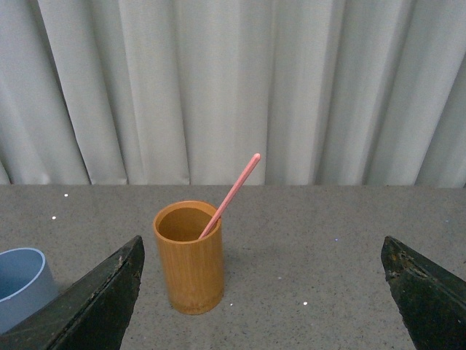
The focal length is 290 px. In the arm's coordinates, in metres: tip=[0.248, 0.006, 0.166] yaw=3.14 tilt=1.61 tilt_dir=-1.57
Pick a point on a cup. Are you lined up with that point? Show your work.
Cup: at (191, 260)
Going straight down, the gripper lands: below the picture
Gap right in the picture: about -0.060 m
Gap up in the picture: about 0.168 m
Picture right, in the arm's axes = (cos(yaw), sin(yaw)) = (cos(3.14), sin(3.14)) = (-1.000, 0.002)
Picture up, in the arm's axes = (-sin(yaw), cos(yaw)) = (-0.002, -1.000)
Move = gap right * picture right + gap up * picture up = -0.060 * (-1.000, 0.002) + 0.168 * (-0.002, -1.000) = (0.060, -0.168) m
New position = tip + move = (0.248, 0.006) + (0.060, -0.168) = (0.308, -0.162) m
Length of the move = sqrt(0.060^2 + (-0.168)^2) = 0.178 m
Lined up (within 0.02 m)? 0.178 >= 0.02, so no
